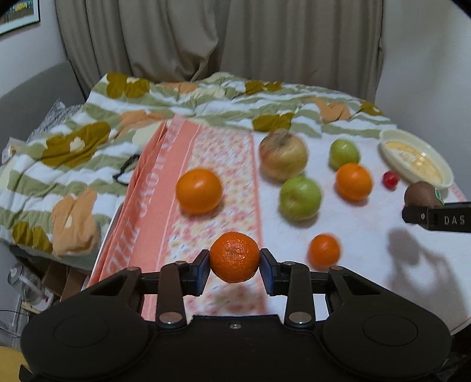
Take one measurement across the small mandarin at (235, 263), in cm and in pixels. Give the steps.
True span ≈ 3.3 cm
Opposite edges: (235, 231), (235, 283)
Apparent span = 283 - 231 = 52 px
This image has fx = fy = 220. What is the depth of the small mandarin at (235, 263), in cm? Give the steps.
Distance = focal length * true span / apparent span = 220 * 3.3 / 52 = 14.0 cm
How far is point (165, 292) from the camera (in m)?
0.078
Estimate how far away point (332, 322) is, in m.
0.057
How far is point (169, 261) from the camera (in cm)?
23.0
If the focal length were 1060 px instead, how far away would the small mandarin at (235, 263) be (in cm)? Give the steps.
Distance = focal length * true span / apparent span = 1060 * 3.3 / 52 = 67.3 cm
